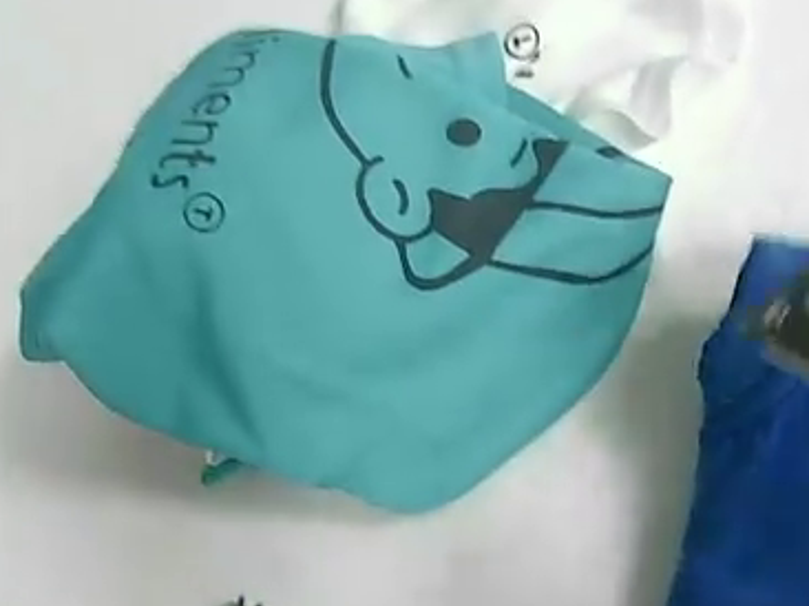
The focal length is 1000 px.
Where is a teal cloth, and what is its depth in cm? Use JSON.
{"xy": [352, 268], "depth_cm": 29.1}
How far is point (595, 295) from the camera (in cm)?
29.2
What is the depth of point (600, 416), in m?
0.298
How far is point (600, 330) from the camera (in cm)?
29.3
